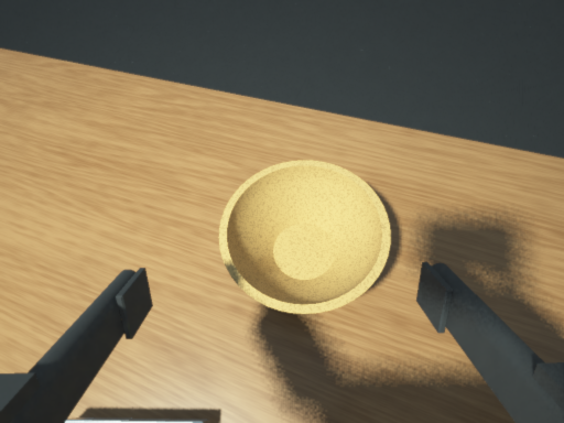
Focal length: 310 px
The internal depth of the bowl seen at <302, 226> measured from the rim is 35 mm.
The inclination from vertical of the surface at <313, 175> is 24 deg.
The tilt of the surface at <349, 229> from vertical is 40 deg.
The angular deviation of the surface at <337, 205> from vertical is 38 deg.
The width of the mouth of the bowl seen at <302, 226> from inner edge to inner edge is 91 mm.
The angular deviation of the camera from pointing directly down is 31 deg.
